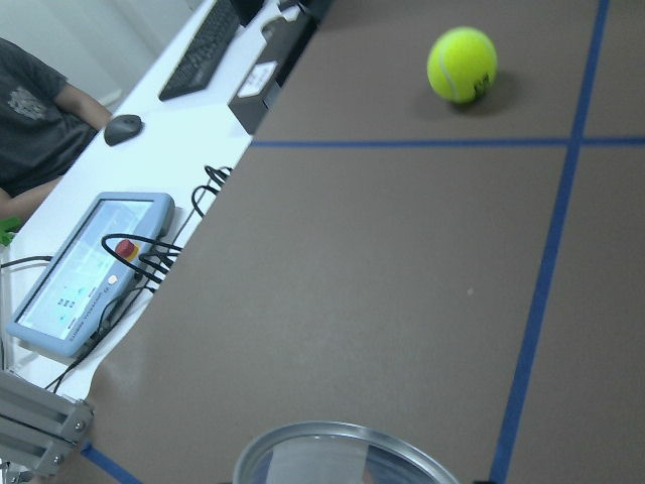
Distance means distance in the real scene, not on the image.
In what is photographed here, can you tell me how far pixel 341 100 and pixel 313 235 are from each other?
25.3 centimetres

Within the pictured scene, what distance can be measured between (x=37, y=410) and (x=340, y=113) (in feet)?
1.63

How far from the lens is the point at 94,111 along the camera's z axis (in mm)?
1451

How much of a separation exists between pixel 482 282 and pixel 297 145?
345mm

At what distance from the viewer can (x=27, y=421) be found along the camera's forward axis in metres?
0.42

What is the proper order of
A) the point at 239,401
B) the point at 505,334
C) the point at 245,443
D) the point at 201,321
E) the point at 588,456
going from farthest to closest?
the point at 201,321
the point at 239,401
the point at 245,443
the point at 505,334
the point at 588,456

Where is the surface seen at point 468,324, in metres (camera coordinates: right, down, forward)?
(0.118, 0.065, 0.380)

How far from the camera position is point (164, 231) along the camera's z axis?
786 millimetres

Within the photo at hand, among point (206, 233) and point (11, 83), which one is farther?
point (11, 83)

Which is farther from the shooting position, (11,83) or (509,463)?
(11,83)

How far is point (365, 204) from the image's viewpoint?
51.9 centimetres

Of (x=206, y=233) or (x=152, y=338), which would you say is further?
(x=206, y=233)

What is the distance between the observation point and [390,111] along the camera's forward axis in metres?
0.61

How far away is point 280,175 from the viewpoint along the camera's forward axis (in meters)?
0.62

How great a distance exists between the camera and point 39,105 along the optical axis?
1.33 m

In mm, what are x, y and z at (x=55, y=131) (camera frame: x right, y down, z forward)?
(-779, -328, 1363)

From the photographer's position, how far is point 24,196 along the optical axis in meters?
1.24

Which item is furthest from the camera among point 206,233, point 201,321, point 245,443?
point 206,233

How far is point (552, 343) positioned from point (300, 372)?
8.07 inches

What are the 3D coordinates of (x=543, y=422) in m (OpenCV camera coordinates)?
(0.149, 0.120, 0.314)

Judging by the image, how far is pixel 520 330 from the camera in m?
0.36

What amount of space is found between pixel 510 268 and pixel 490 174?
0.390 ft

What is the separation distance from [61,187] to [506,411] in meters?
1.12
